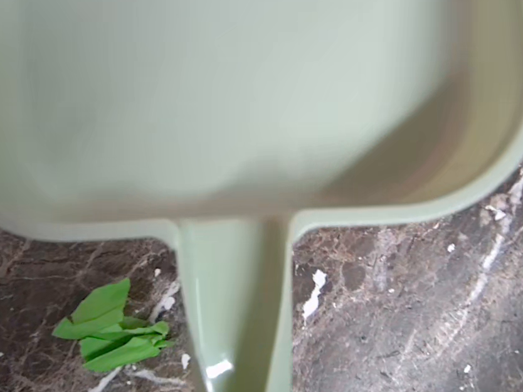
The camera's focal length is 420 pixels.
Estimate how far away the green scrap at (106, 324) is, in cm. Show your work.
Real size ~ 5.0 cm
Opposite edges: (84, 299), (138, 361)
Apparent size = sqrt((138 - 84)**2 + (361 - 299)**2) = 82 px
Distance = focal length * real size / apparent size = 420 * 5.0 / 82 = 25.6 cm
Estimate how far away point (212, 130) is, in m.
0.108
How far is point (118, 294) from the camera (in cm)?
25.6
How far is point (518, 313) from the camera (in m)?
0.276
